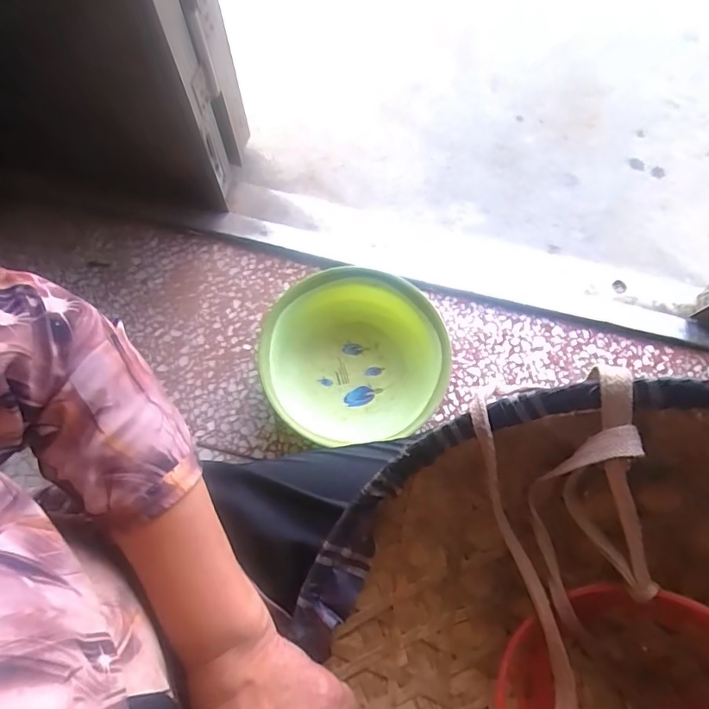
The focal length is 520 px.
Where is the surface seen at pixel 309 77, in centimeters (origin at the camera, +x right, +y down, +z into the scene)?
(-7.5, -46.0, 86.1)

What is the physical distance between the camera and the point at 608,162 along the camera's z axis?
3.375 feet

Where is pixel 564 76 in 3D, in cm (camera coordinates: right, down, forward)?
(43.9, -58.1, 108.5)

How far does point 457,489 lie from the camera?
1.128ft

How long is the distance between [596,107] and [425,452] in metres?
1.054

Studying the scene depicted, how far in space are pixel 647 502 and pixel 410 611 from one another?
0.175 meters

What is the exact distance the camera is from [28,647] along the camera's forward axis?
0.216 meters

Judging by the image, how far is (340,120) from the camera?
1073 millimetres

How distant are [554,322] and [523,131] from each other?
0.427 meters

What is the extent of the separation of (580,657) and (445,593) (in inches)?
4.88

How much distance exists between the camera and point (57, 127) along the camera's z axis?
93.0cm

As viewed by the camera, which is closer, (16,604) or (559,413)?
(16,604)

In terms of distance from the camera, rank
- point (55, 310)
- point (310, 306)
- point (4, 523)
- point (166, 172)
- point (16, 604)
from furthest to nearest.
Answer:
point (166, 172) > point (310, 306) > point (55, 310) > point (4, 523) > point (16, 604)

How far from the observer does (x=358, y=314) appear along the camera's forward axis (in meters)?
0.818

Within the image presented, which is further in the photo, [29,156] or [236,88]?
[29,156]

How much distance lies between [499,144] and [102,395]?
0.965m

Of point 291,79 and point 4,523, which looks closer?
point 4,523

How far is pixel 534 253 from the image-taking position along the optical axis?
96.7cm

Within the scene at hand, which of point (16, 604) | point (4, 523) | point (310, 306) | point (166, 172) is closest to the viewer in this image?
point (16, 604)

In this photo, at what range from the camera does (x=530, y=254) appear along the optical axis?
96.6 centimetres

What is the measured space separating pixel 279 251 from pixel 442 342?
1.046ft

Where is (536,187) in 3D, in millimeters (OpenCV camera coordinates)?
(350, -320, 996)

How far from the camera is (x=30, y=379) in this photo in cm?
27.0
